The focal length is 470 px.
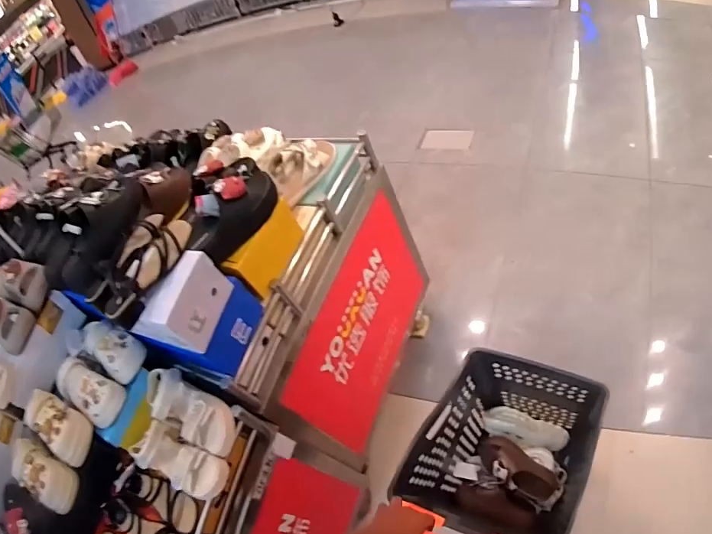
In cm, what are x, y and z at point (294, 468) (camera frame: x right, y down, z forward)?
(-16.7, 47.2, 105.1)

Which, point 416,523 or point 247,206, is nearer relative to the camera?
point 416,523

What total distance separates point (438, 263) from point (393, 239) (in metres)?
0.615

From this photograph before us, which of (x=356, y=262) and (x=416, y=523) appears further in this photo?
(x=356, y=262)

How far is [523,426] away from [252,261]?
0.939m

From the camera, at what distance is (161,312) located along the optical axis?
30.41 inches

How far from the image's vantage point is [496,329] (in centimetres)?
175.7

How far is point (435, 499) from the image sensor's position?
1226 millimetres

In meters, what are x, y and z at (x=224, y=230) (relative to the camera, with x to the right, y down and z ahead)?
(-0.272, -0.074, 0.939)

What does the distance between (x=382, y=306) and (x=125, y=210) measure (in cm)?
85.1

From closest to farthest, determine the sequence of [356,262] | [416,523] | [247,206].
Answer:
[416,523], [247,206], [356,262]

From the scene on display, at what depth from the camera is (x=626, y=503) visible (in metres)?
1.133

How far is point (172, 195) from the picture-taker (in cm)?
105.9

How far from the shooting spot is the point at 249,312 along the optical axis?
96.0cm

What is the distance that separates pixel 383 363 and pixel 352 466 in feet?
1.145

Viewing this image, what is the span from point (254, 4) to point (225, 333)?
5.440 metres

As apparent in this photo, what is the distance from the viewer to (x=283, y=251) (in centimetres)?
104.1

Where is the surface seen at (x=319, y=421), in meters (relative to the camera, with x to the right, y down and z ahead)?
(-0.108, 0.401, 1.201)

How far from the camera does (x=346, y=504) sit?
1.308 metres

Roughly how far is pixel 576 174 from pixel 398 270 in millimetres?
1101

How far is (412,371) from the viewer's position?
1.748m

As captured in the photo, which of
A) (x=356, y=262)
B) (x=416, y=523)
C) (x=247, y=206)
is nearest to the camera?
(x=416, y=523)
